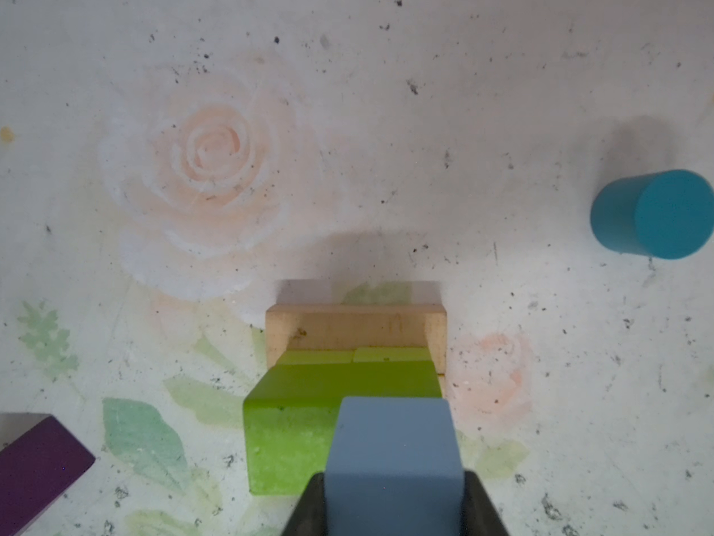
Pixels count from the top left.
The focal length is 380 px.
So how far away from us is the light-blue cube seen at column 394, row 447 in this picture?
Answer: 8.9 centimeters
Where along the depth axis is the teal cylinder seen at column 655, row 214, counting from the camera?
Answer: 12.5 centimeters
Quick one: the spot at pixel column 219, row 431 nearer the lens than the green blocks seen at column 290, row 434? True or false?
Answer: False
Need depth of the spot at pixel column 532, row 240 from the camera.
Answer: 16.0 centimeters
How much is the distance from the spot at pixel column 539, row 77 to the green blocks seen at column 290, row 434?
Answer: 15.7 centimeters
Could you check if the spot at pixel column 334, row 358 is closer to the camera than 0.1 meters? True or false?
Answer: False
